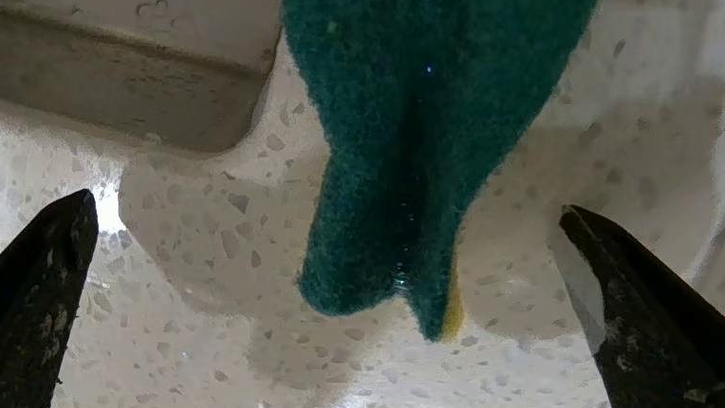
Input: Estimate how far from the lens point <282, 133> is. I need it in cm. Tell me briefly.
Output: The depth of point <282, 133> is 13.7 cm.
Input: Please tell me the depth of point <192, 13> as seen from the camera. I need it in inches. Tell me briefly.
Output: Point <192, 13> appears at a camera distance of 6.1 in.
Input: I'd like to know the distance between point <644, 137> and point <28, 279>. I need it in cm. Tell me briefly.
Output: Taking depth into account, point <644, 137> and point <28, 279> are 12.6 cm apart.
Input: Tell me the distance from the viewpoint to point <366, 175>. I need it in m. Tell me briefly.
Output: Looking through the camera, point <366, 175> is about 0.119 m away.
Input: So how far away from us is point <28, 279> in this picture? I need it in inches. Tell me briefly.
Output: The estimated depth of point <28, 279> from the camera is 3.4 in.
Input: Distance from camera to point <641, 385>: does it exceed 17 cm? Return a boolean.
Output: False
